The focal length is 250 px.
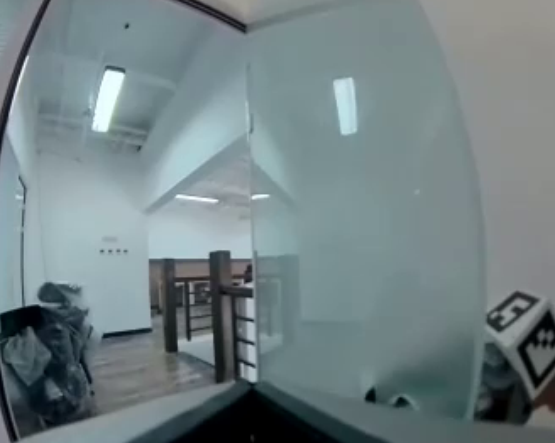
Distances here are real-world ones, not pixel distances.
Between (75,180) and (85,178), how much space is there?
0.159m

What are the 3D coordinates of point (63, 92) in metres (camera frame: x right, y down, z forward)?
(-2.621, -1.766, 2.454)

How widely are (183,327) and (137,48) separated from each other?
3.434 meters

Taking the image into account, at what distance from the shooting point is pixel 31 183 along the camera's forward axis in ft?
8.649

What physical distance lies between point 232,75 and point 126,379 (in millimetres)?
2901

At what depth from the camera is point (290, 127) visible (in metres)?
1.002

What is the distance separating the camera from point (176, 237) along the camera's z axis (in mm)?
3935

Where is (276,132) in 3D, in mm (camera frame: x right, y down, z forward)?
(1, -363, 1036)

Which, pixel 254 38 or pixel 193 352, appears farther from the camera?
pixel 193 352

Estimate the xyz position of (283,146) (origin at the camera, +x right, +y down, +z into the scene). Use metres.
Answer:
(0.026, -0.298, 1.012)

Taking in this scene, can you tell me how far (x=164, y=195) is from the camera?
122.05 inches

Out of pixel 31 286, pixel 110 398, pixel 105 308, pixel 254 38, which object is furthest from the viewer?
pixel 105 308

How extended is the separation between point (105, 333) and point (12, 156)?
275.2cm

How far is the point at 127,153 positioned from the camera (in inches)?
148.31

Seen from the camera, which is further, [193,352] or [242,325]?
[193,352]

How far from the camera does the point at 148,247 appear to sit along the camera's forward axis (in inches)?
147.05

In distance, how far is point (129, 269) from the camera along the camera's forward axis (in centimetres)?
349.1

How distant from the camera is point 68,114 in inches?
110.58

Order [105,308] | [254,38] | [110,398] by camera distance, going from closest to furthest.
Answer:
1. [254,38]
2. [110,398]
3. [105,308]

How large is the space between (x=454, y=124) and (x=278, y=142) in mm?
618

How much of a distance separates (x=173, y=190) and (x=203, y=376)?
7.014 ft

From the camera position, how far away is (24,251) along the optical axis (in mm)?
2462

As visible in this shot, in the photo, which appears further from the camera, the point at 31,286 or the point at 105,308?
the point at 105,308
